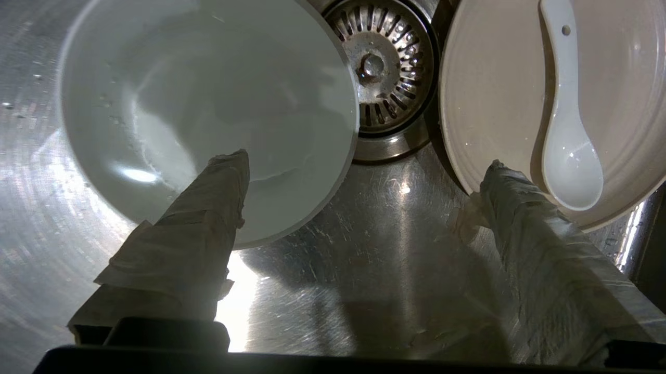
Depth reading at the drain strainer at (x=382, y=67)?
A) 9.2 centimetres B) 19.9 centimetres C) 43.1 centimetres D) 93.6 centimetres
B
Which has the lower depth value, the white bowl at (x=208, y=104) or the cream plate at (x=494, y=104)?
A) the white bowl B) the cream plate
A
Of pixel (x=242, y=61) and pixel (x=616, y=39), which has the smaller depth?
A) pixel (x=242, y=61) B) pixel (x=616, y=39)
A
Which one's further back, pixel (x=439, y=24) or pixel (x=399, y=251)?
A) pixel (x=439, y=24) B) pixel (x=399, y=251)
B
